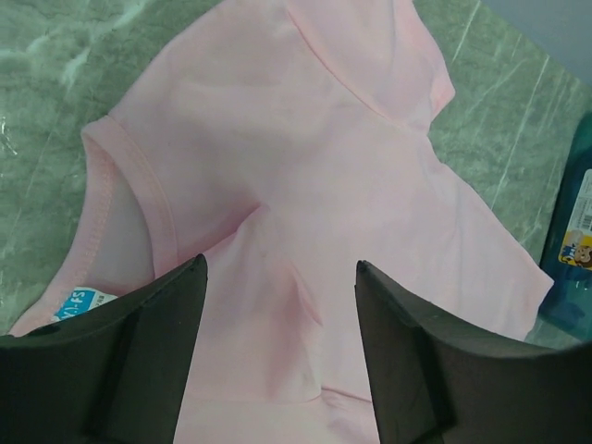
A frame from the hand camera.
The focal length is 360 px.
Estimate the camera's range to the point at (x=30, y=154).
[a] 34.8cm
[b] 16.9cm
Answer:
b
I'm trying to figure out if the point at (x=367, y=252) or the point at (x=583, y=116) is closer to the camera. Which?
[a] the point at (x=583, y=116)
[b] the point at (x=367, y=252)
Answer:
b
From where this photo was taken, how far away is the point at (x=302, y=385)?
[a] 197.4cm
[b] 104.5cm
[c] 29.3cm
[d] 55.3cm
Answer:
c
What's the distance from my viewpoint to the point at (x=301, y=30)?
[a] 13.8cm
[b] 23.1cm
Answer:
b
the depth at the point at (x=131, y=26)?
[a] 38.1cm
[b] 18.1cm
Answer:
b
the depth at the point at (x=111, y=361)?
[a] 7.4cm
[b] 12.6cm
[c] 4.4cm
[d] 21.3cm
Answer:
a
